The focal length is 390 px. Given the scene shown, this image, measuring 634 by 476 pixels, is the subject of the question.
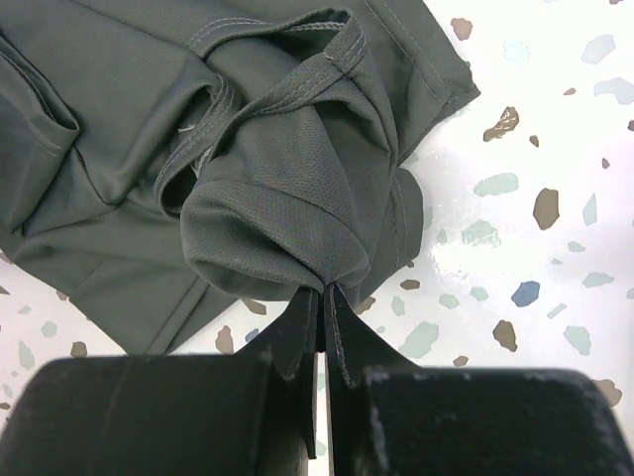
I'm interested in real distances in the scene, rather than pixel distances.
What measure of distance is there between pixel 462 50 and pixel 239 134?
4.46 inches

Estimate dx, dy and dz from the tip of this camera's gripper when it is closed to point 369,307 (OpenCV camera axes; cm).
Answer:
(2.7, 1.8, 7.1)

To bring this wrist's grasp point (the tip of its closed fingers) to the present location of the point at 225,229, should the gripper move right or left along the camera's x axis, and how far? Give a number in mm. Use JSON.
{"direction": "left", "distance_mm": 34}

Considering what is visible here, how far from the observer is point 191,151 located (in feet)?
0.568

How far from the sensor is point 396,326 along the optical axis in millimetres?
221

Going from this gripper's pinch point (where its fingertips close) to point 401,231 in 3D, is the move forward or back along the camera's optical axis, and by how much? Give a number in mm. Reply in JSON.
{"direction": "forward", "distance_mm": 38}

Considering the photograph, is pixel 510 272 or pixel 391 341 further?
pixel 391 341

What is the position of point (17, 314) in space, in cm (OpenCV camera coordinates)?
(-21.0, 4.8, 26.3)

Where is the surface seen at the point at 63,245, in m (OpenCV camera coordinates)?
(-0.152, 0.001, 0.225)

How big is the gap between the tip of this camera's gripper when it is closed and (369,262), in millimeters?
22

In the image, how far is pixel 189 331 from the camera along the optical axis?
0.237 metres

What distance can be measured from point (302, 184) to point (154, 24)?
11.5 centimetres

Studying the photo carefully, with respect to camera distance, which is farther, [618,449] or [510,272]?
[510,272]

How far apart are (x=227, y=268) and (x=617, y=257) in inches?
7.45

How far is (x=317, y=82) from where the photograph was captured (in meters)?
0.146

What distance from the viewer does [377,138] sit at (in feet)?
0.539

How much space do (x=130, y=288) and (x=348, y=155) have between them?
156 millimetres

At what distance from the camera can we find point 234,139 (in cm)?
15.5

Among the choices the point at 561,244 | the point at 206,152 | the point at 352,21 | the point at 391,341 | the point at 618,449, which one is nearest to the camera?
the point at 618,449

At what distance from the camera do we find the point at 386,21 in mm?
180

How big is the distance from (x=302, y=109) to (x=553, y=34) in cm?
12.3

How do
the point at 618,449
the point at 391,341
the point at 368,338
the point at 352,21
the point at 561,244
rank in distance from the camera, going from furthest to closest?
the point at 391,341 > the point at 561,244 > the point at 352,21 > the point at 368,338 > the point at 618,449

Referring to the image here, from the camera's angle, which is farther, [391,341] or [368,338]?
[391,341]

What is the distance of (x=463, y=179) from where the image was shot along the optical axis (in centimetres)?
19.6

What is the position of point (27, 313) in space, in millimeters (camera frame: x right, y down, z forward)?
(-202, 47, 261)

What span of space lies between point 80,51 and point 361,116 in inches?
5.73

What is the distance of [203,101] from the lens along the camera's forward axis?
0.563 feet
